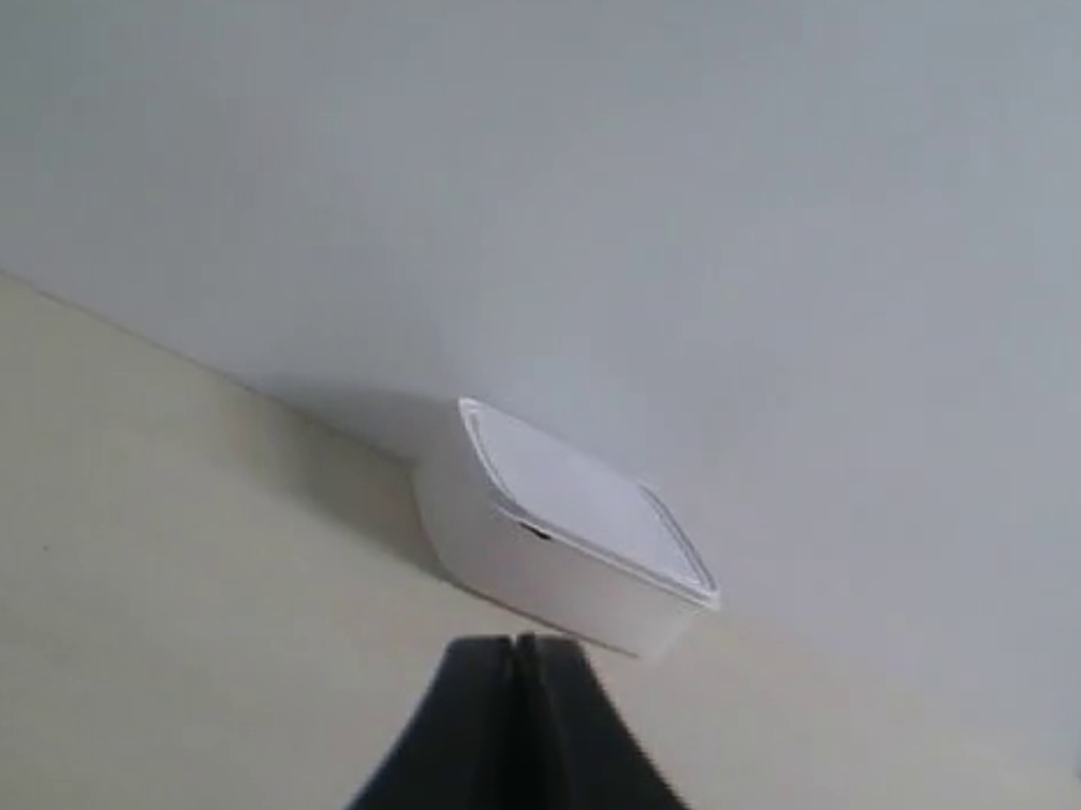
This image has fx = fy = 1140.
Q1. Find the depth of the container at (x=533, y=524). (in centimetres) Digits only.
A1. 63.1

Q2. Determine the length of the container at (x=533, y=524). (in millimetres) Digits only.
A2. 200

